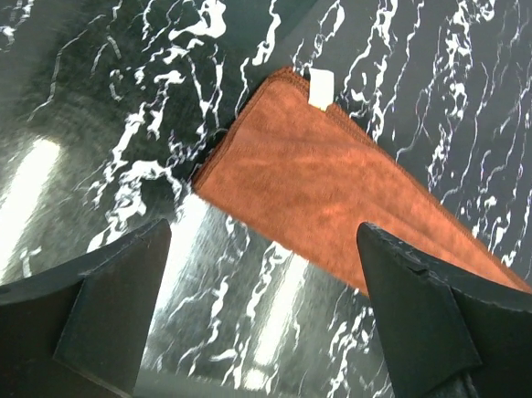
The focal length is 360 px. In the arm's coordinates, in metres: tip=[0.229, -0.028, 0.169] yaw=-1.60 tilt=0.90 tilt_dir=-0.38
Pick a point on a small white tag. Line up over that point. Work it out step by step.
Small white tag: pixel (320, 88)
Spot straight below the gripper: (186, 197)
Error right in the picture ≈ 0.121 m
Error up in the picture ≈ 0.102 m
Picture right, in the arm's axes = (cos(yaw), sin(yaw)) = (cos(-1.60), sin(-1.60)) = (-0.029, -1.000)
Picture up, in the arm's axes = (-sin(yaw), cos(yaw)) = (1.000, -0.029)
Move = error right · picture right + error up · picture up = 0.121 · (-0.029, -1.000) + 0.102 · (1.000, -0.029) = (0.098, -0.124) m
Target = tip + move = (0.229, -0.028) + (0.098, -0.124) = (0.327, -0.152) m
Length of the move = √(0.098² + (-0.124)²) = 0.158 m
Lined up before the move (within 0.02 m)? 0.158 ≥ 0.02, so no
